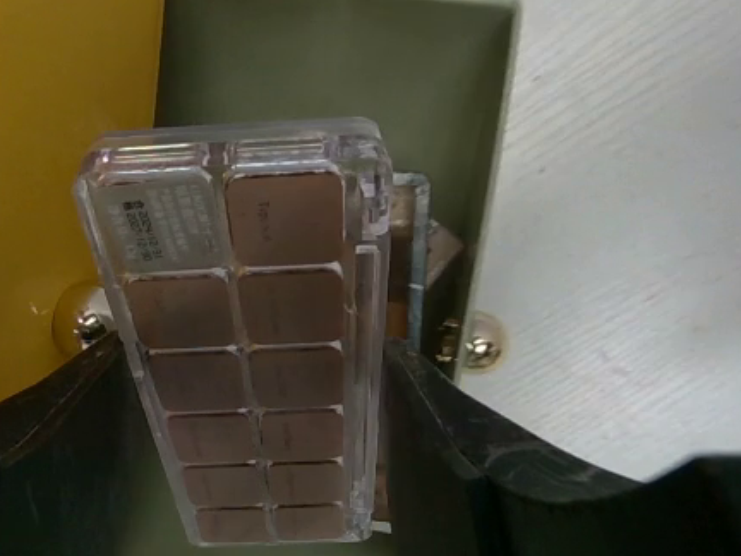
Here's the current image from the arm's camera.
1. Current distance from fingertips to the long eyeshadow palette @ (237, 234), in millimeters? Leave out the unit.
40
